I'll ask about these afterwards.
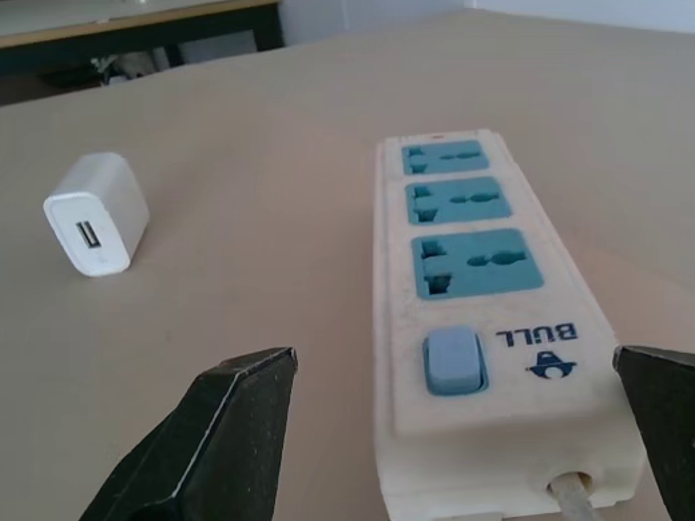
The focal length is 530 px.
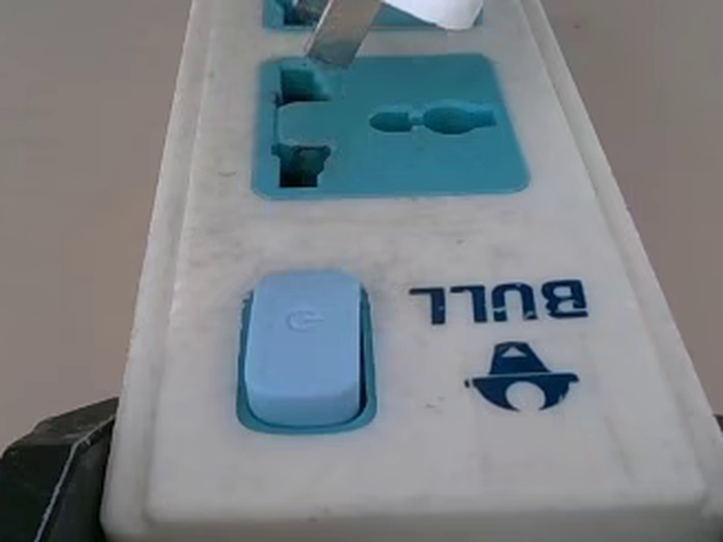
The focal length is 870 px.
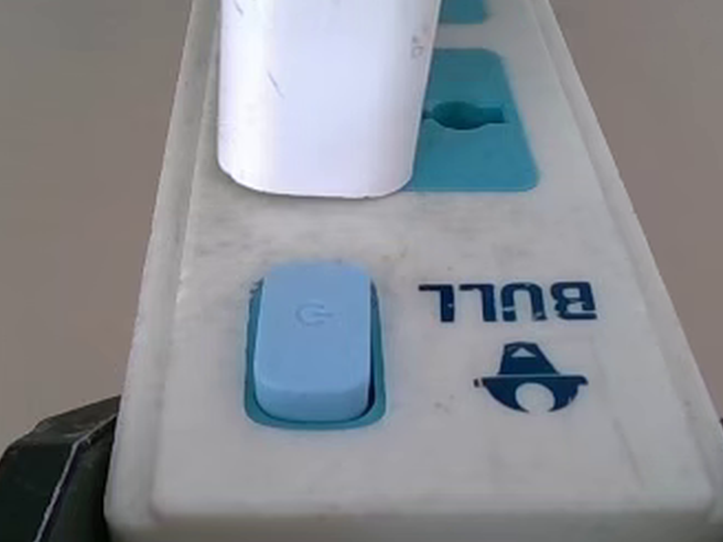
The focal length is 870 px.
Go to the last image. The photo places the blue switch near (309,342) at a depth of 3.2 inches.
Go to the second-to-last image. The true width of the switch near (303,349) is 0.4 inches.
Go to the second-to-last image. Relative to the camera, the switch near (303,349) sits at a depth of 3.2 inches.
